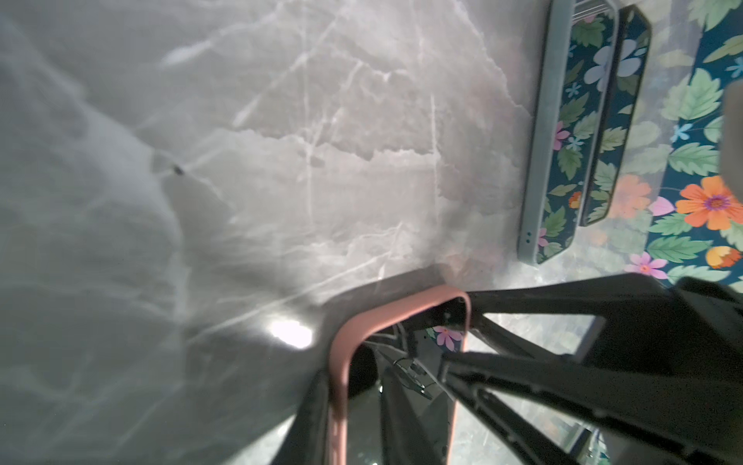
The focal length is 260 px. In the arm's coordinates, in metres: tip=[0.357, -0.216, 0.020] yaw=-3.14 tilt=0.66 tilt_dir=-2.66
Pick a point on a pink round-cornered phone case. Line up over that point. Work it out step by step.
Pink round-cornered phone case: pixel (338, 362)
Spot straight below the gripper: (354, 384)
Error right in the image ~ -0.007 m
Error up in the image ~ 0.011 m
Image right, in the arm's axes = (cos(yaw), sin(yaw)) = (cos(-3.14), sin(-3.14)) = (-1.000, -0.002)
Image up, in the arm's axes = (-sin(yaw), cos(yaw)) = (0.002, -1.000)
Move = error right * image right + error up * image up = -0.007 * (-1.000, -0.002) + 0.011 * (0.002, -1.000) = (0.007, -0.011) m
Goal = tip + move = (0.357, -0.216) + (0.007, -0.011) = (0.364, -0.227) m
Length of the move = sqrt(0.007**2 + (-0.011)**2) = 0.013 m
Already lined up (within 0.02 m)? 0.013 < 0.02, so yes
